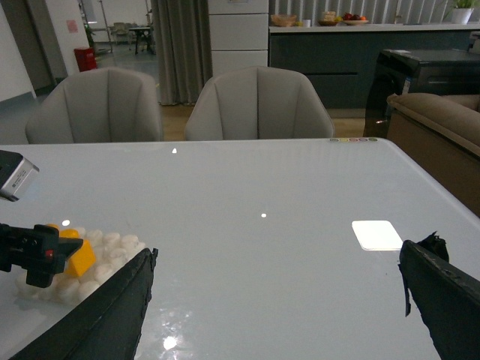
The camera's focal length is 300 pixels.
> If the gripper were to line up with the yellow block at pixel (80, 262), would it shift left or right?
Left.
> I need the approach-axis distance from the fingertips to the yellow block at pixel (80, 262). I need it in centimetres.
Around 20.1 cm.
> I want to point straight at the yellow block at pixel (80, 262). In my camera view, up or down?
Down.
